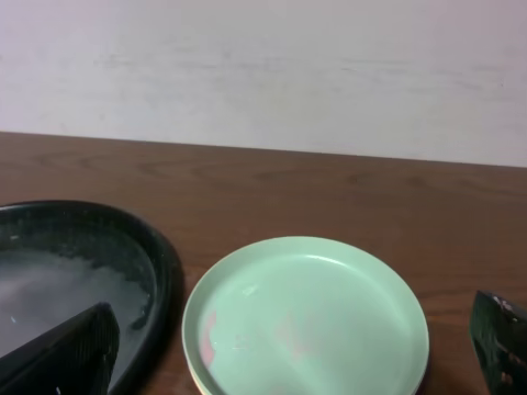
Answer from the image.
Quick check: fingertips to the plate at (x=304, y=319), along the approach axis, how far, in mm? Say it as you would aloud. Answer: one hundred fifty-eight millimetres
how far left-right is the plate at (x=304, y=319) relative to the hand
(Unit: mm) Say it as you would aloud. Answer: right: seventeen millimetres
